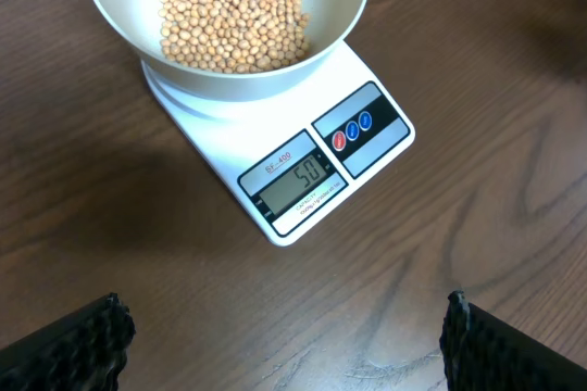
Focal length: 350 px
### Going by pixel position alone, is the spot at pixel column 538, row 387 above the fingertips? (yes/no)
No.

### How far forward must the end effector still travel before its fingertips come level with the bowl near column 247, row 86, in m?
That'd be 0.137 metres.

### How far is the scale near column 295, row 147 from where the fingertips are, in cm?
My estimate: 18.8 centimetres.

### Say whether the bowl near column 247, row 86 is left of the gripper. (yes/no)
yes

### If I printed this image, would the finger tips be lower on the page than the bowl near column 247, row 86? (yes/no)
Yes.

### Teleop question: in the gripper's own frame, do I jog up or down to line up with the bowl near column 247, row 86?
You'd move up.

